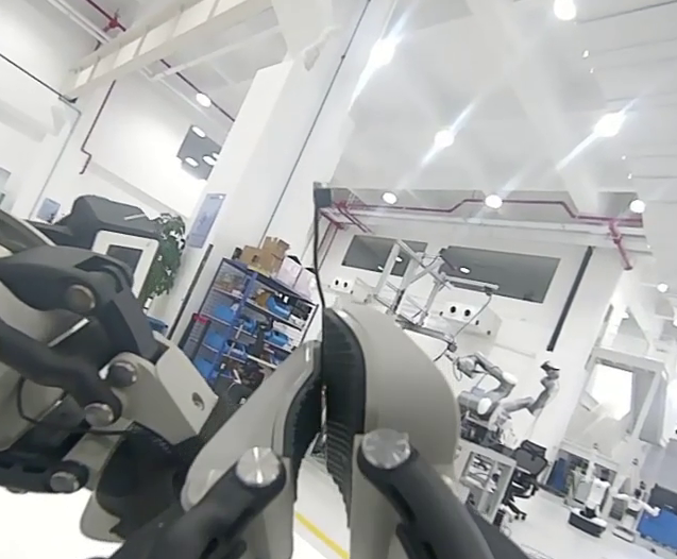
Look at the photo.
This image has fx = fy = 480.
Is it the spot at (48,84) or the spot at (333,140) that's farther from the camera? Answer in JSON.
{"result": "spot at (48,84)"}
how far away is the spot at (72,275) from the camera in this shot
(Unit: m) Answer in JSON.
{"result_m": 0.13}
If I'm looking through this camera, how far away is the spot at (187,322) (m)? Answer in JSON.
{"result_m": 5.04}
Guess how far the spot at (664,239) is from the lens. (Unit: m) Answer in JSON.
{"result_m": 5.90}
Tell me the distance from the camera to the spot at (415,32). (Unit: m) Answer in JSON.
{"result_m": 5.43}
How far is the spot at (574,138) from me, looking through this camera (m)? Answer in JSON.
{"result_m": 5.55}
